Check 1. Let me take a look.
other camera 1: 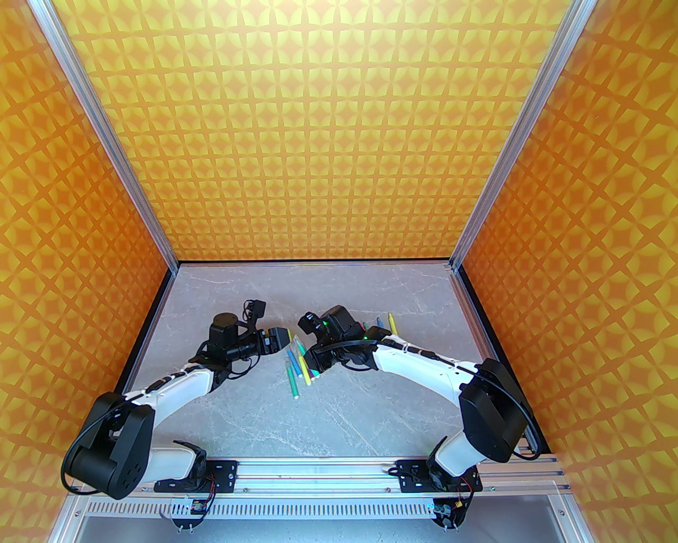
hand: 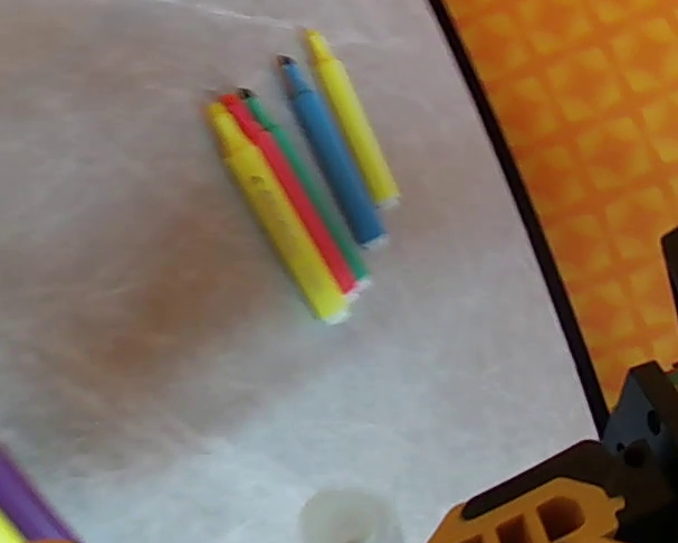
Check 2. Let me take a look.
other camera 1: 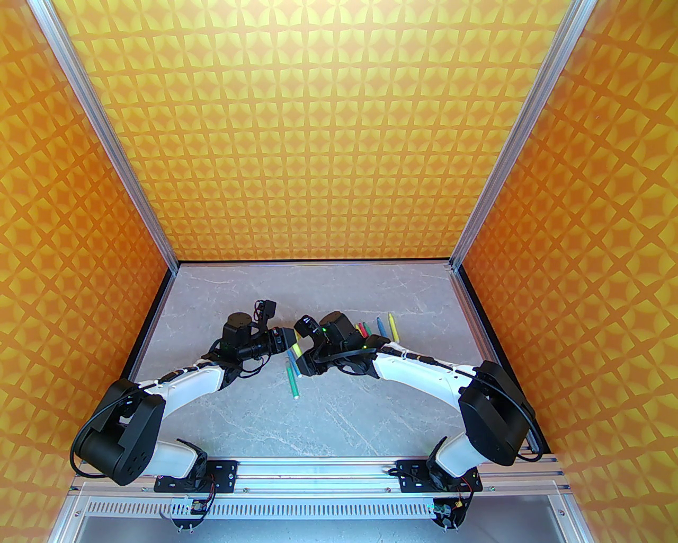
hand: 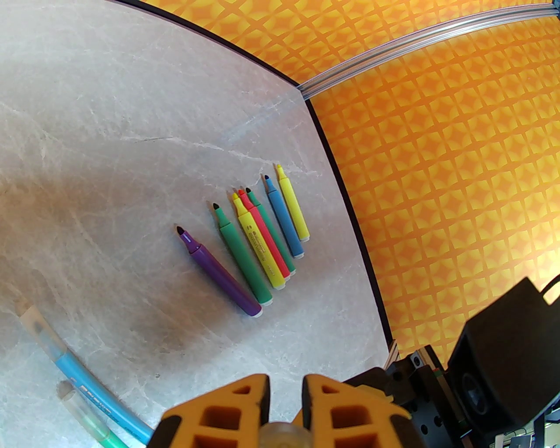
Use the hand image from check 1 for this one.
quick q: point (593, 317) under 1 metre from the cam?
Yep
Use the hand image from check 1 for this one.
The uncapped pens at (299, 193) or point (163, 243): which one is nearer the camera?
Point (163, 243)
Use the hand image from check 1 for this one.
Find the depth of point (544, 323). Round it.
0.66 metres
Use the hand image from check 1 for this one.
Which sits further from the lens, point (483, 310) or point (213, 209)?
Point (483, 310)
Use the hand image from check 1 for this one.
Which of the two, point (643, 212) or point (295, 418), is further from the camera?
Point (643, 212)
